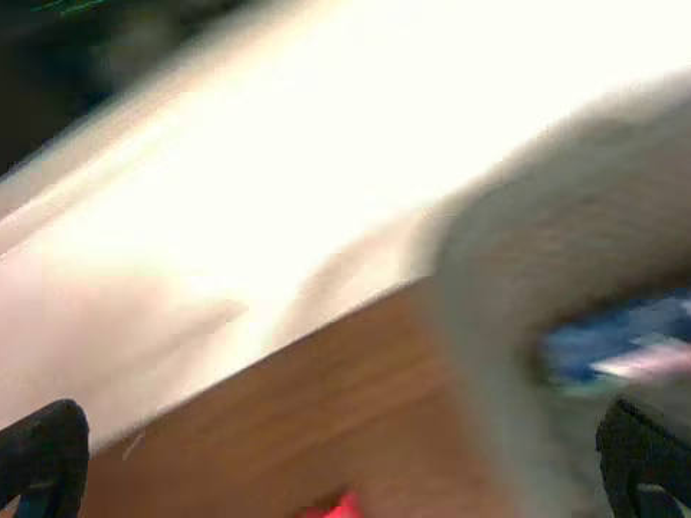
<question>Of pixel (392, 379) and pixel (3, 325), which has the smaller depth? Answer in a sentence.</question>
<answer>Pretty sure it's pixel (3, 325).</answer>
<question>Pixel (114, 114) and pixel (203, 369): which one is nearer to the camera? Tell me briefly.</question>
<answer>Pixel (114, 114).</answer>
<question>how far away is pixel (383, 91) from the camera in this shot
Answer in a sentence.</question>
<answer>I'd estimate 407 mm.</answer>
